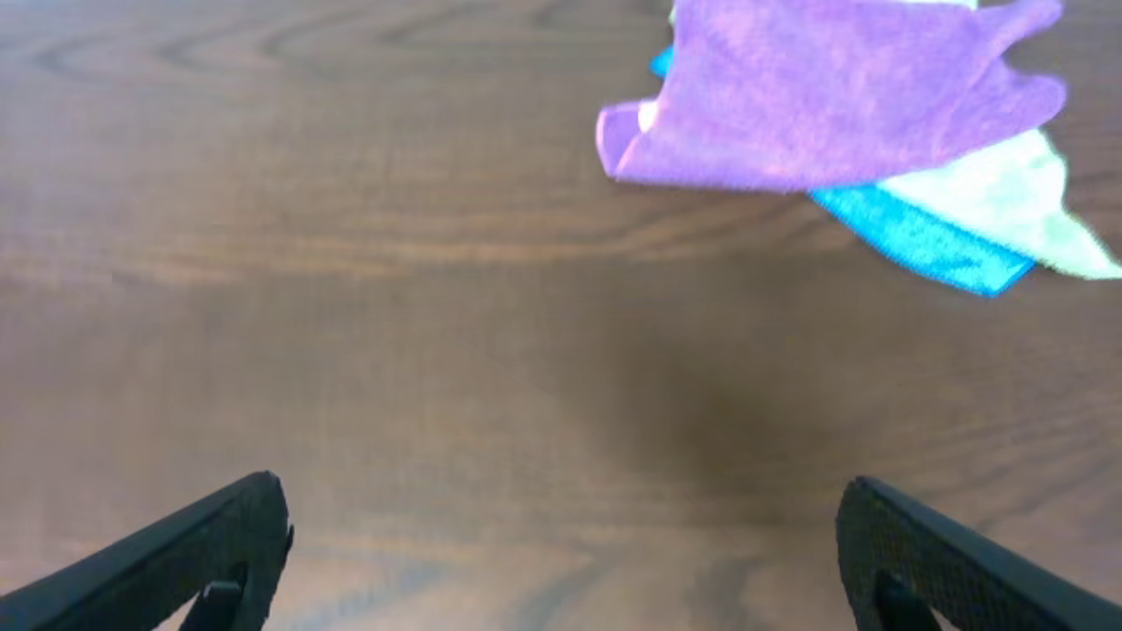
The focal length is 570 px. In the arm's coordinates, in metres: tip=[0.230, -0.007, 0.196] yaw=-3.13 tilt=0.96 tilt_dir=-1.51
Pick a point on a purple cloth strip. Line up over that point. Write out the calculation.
Purple cloth strip: pixel (831, 93)
Spot straight below the gripper: (586, 604)
Gap right in the image ~ 0.179 m
Gap up in the image ~ 0.319 m
Image right, in the arm's axes = (cos(yaw), sin(yaw)) = (cos(-3.13), sin(-3.13)) = (-1.000, -0.012)
Image up, in the arm's axes = (-sin(yaw), cos(yaw)) = (0.012, -1.000)
Move = gap right * image right + gap up * image up = 0.179 * (-1.000, -0.012) + 0.319 * (0.012, -1.000) = (-0.175, -0.321) m
Target = tip + move = (0.230, -0.007) + (-0.175, -0.321) = (0.055, -0.328) m
Distance to move = sqrt((-0.175)**2 + (-0.321)**2) = 0.366 m
Lined up before the move (within 0.02 m)? 0.366 >= 0.02, so no
